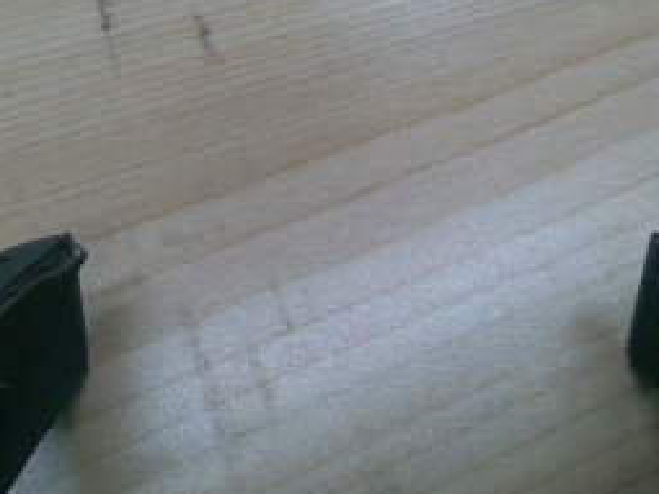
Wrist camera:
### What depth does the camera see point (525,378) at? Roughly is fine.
Approx. 4 inches

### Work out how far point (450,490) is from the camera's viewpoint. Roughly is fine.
Approx. 4 inches

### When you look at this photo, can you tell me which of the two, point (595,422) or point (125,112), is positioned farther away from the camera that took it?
Point (125,112)

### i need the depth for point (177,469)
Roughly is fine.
Approx. 4 inches

